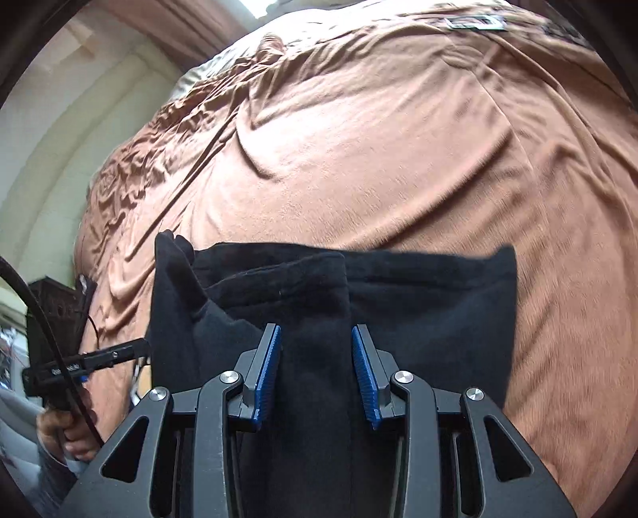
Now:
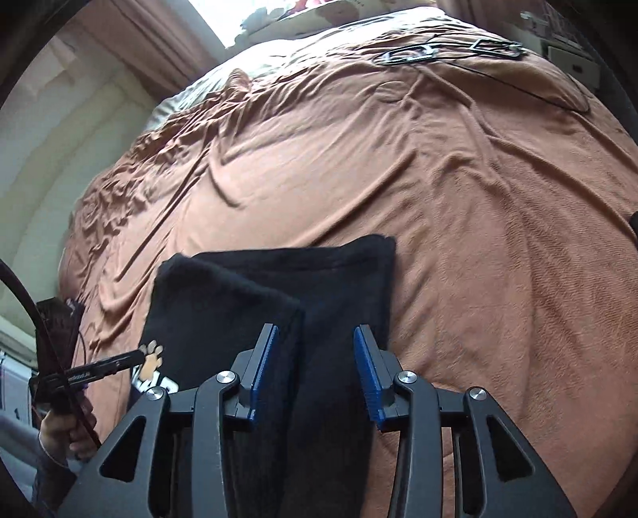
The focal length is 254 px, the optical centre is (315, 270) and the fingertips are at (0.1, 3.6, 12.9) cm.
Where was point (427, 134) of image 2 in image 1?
[519, 110]
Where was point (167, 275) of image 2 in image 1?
[167, 264]
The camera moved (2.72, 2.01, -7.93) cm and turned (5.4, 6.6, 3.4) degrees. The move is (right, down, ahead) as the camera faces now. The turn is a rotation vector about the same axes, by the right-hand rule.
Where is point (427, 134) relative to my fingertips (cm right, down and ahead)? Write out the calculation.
Same point in image 1: (519, 110)
Lens distortion: too large to triangulate
Depth ≈ 25.0 cm
Right of the camera ≈ 13.4 cm
Down from the camera ≈ -16.3 cm
From the fingertips = (right, down, depth) − fingertips = (13.4, -16.3, 25.0) − (0.1, 3.6, 12.9) = (13.3, -19.9, 12.1) cm
If I closed now, would that point be between the fingertips? no
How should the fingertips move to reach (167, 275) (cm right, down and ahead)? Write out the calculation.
Same point in image 1: (167, 264)
Lens distortion: too large to triangulate
Depth ≈ 24.4 cm
Right of the camera ≈ -16.2 cm
Down from the camera ≈ 0.5 cm
From the fingertips = (right, down, depth) − fingertips = (-16.2, 0.5, 24.4) − (0.1, 3.6, 12.9) = (-16.3, -3.1, 11.5) cm
If I closed now, would that point be between the fingertips? no
